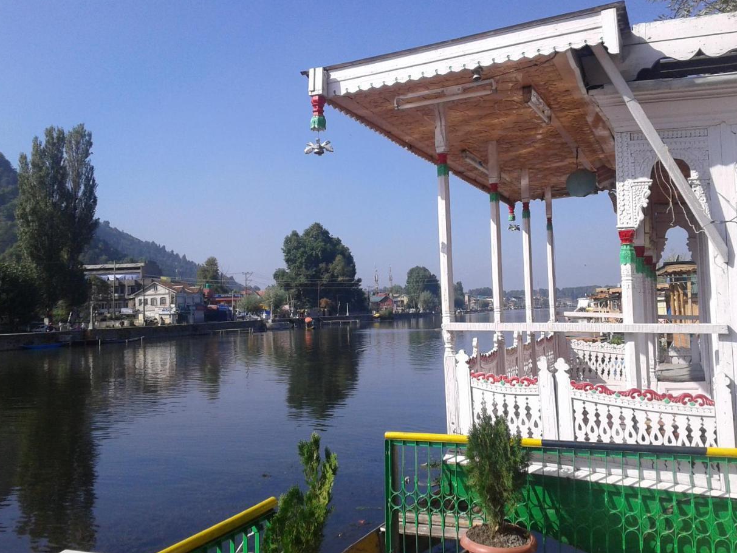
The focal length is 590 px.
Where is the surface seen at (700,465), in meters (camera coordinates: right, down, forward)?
(2.57, 1.46, 4.57)

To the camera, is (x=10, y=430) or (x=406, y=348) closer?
(x=10, y=430)

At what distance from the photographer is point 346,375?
27908mm

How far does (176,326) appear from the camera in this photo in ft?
196

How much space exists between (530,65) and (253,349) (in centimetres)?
4154

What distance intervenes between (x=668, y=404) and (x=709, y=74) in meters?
3.00

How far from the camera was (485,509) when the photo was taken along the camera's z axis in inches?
146

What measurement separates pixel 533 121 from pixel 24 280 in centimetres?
4545

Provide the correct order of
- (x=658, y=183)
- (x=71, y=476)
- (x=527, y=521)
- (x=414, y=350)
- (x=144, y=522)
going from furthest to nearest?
(x=414, y=350) > (x=71, y=476) > (x=144, y=522) > (x=658, y=183) > (x=527, y=521)

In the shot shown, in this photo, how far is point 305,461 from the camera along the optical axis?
3.83 meters

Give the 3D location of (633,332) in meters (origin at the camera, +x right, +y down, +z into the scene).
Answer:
(2.40, 0.51, 5.37)

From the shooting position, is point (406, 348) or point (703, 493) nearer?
point (703, 493)

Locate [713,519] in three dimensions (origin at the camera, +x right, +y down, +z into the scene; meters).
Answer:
(2.17, 1.53, 3.71)

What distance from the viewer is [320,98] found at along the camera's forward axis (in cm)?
606

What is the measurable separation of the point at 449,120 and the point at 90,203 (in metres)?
47.0

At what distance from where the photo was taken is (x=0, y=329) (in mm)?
43935

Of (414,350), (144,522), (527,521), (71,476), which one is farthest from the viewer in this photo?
(414,350)

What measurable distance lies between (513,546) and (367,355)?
34.9 m

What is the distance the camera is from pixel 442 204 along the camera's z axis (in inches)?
255

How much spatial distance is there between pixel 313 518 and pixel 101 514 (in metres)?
8.24

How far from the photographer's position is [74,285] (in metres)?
46.7

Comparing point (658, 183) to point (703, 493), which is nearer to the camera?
point (703, 493)

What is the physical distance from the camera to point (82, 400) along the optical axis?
2154 cm
